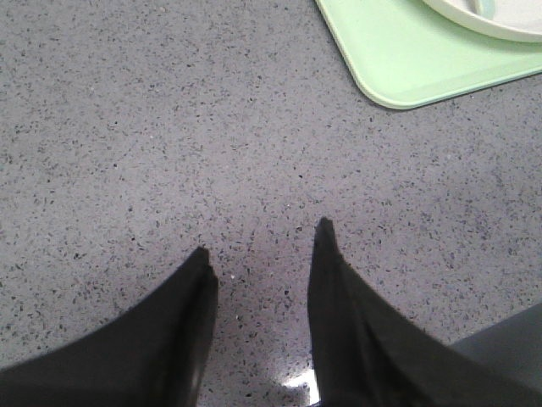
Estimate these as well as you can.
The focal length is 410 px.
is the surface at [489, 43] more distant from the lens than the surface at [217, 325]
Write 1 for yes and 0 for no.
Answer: 1
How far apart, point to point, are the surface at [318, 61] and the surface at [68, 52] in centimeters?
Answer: 18.7 cm
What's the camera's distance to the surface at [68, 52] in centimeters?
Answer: 30.8 cm
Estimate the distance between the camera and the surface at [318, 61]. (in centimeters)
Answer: 32.7 cm
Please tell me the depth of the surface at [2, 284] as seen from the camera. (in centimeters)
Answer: 24.2 cm
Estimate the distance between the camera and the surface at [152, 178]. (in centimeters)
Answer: 27.6 cm
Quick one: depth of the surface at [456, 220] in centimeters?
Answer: 28.4 cm
